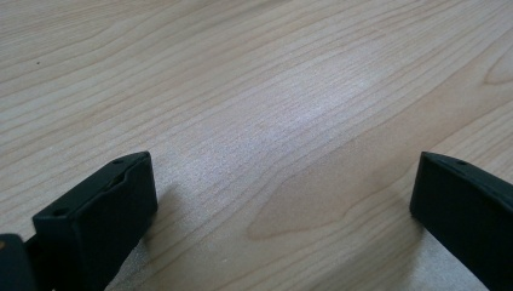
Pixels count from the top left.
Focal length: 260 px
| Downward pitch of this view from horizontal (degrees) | 63° |
